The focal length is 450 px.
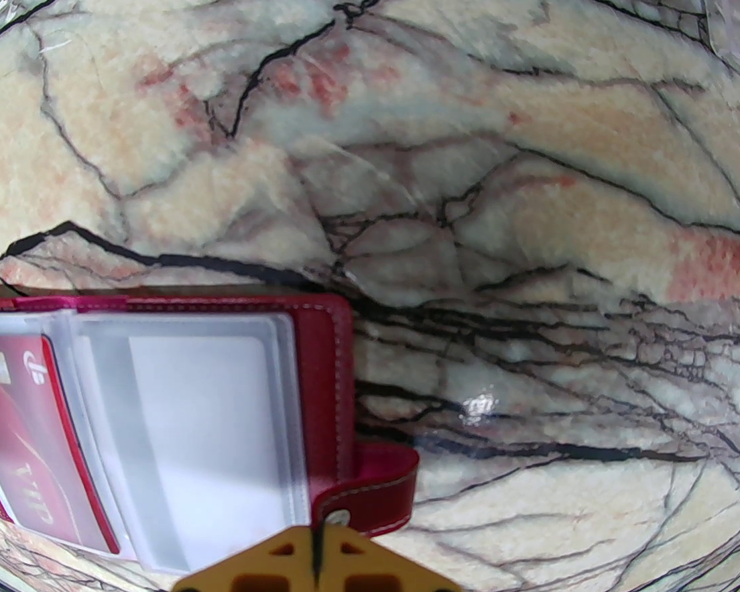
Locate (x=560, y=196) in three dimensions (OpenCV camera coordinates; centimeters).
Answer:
(4.8, -2.4, 10.2)

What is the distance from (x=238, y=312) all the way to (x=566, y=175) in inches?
3.41

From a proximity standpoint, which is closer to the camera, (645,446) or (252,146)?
(252,146)

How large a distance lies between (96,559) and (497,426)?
0.17 metres

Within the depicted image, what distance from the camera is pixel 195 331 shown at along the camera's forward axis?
0.332ft

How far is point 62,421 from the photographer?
0.352 ft

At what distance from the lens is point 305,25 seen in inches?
3.62

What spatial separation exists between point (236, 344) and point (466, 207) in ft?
0.20

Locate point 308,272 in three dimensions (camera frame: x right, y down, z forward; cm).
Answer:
(-1.5, -0.6, 10.7)

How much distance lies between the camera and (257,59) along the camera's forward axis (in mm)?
94

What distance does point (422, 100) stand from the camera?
97mm

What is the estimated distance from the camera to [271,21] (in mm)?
91

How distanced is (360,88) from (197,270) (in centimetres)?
5.9

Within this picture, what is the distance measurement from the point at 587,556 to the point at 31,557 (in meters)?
0.25

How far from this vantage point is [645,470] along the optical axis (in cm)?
12.4

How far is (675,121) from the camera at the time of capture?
0.10m

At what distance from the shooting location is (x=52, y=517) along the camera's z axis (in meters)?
0.12

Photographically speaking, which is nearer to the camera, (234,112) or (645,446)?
(234,112)

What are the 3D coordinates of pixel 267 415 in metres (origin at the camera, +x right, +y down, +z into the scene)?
(-0.025, 0.030, 0.107)

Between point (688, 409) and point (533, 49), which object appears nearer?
point (533, 49)

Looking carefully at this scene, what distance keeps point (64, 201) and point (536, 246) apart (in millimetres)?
126
